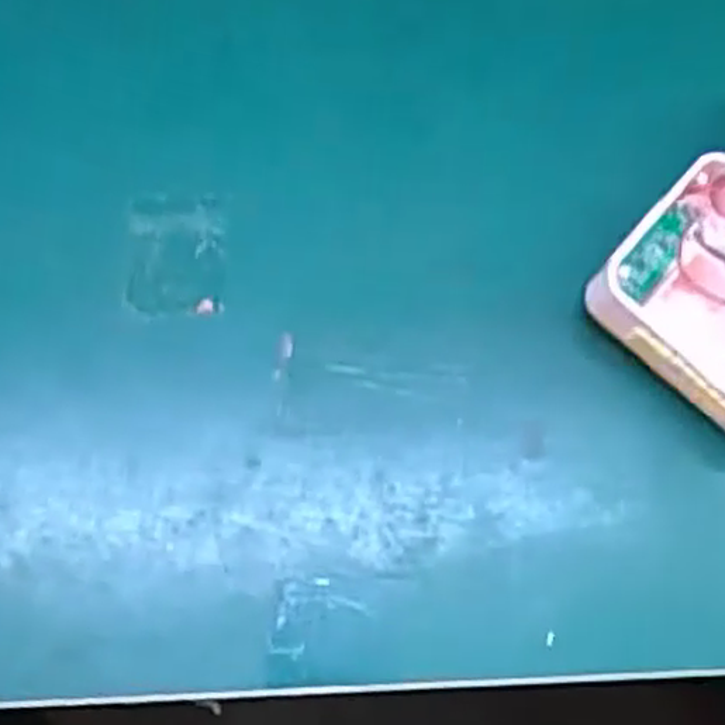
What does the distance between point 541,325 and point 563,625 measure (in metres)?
0.153

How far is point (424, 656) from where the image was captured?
47.5 cm

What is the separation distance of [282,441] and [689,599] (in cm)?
21.6

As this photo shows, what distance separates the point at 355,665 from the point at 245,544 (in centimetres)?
8.0

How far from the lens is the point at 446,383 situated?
1.700ft

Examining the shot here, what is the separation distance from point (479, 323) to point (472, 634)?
159 millimetres

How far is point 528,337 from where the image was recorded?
523 millimetres

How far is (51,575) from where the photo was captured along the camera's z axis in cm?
49.3

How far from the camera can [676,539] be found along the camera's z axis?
0.492 meters

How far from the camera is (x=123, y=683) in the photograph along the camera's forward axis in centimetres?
47.0

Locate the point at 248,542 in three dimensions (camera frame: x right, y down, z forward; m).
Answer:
(-0.057, 0.090, 0.498)

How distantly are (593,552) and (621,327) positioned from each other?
4.45 inches

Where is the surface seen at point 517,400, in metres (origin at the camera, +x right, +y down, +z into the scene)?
(0.081, 0.020, 0.516)

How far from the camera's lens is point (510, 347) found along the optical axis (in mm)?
522

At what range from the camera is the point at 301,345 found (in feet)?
1.703

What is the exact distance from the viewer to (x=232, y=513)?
502 mm

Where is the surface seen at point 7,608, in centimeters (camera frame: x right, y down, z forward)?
(-17.2, 12.0, 48.7)

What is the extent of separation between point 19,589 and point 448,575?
21.1 cm
